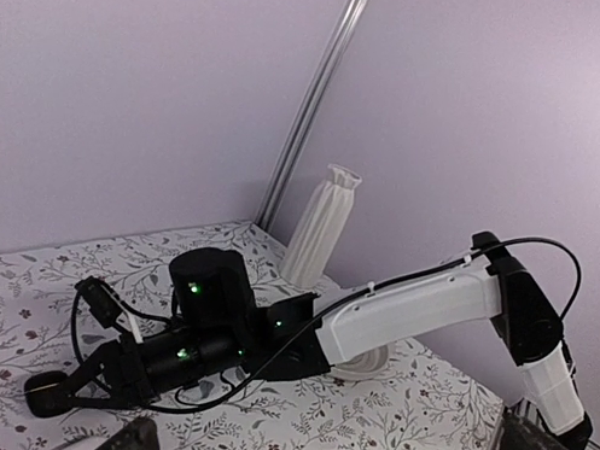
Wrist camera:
The depth at the surface at [70, 309] is 0.50 m.
In camera coordinates, the surface at [82, 379] has a depth of 0.35 m.
Measured point to point, the surface at [121, 228] and the surface at [70, 309] are 0.24 m apart.
The surface at [291, 167] is at a depth of 0.98 m.
The surface at [453, 288] lies at roughly 0.35 m from the camera.
